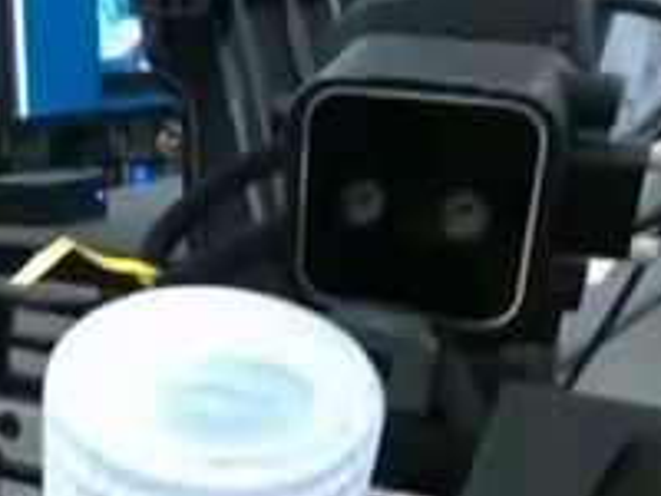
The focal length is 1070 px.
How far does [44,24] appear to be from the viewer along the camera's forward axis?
48.17 inches

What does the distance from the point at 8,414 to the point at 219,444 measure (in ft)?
0.395

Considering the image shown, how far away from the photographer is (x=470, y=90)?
0.196 metres

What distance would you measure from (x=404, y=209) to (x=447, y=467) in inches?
1.85

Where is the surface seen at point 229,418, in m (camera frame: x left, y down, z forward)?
(0.010, 0.017, 0.105)

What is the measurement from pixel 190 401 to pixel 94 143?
1.365 meters

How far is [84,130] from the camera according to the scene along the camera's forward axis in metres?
1.401

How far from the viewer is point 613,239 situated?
20.6 cm

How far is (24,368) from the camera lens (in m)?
0.216

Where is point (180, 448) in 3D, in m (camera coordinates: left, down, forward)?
(0.014, 0.019, 0.100)

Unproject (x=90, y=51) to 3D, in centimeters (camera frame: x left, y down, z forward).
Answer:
(28.8, -23.5, 128.7)

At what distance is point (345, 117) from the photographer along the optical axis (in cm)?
20.1

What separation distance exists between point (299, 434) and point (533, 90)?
4.20 inches

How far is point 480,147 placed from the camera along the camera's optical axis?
0.198m

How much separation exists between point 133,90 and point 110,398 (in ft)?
4.215

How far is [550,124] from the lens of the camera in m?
0.193

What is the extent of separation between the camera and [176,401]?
0.349ft
